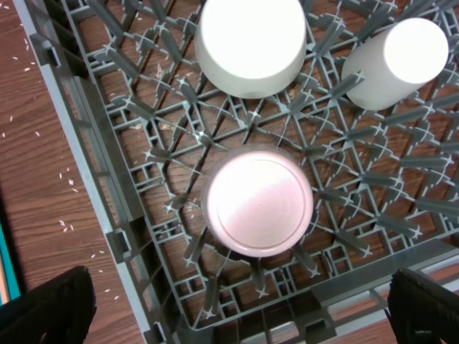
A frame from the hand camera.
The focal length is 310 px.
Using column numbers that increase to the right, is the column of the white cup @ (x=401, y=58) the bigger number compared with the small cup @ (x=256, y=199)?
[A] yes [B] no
A
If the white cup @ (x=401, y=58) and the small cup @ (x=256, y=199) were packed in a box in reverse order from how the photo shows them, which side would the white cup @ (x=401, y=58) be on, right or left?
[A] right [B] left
B
